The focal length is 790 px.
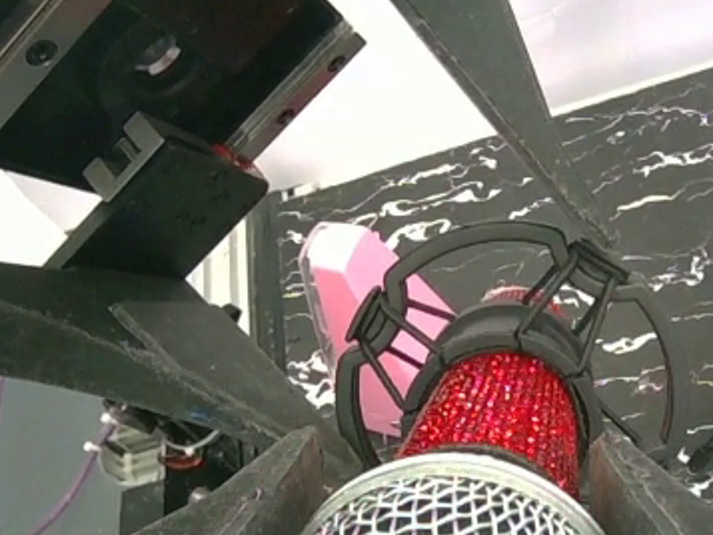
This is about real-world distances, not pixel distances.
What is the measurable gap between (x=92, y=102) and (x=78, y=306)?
44 mm

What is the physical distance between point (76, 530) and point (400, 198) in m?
0.430

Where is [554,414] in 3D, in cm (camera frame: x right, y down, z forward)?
(4.3, 3.2, 16.5)

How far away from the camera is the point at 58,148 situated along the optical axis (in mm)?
186

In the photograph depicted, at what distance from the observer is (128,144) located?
0.640ft

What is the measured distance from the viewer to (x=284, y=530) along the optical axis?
0.116 meters

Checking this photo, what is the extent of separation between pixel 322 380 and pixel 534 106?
0.554 meters

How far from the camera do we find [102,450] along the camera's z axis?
72.9 centimetres

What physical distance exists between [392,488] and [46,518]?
69.5 cm

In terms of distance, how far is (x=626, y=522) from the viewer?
0.109m

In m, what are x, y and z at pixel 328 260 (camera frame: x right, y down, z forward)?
(-0.017, -0.004, 0.514)

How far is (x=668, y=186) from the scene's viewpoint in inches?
27.79

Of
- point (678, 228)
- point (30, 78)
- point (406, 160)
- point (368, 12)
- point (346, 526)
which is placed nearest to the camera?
point (346, 526)

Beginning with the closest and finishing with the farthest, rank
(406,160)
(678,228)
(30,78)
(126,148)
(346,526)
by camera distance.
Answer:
1. (346,526)
2. (30,78)
3. (126,148)
4. (678,228)
5. (406,160)

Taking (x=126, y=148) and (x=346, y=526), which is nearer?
(x=346, y=526)

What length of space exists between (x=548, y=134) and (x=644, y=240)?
547 millimetres

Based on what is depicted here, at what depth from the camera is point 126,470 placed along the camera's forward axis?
2.322 ft

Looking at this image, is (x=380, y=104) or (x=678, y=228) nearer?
(x=678, y=228)

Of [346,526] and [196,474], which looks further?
[196,474]

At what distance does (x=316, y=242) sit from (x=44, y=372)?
0.352 meters

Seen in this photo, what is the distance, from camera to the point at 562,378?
0.650ft

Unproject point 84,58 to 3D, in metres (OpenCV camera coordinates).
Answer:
(-0.054, -0.042, 0.172)

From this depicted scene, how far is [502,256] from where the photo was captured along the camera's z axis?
72.2cm
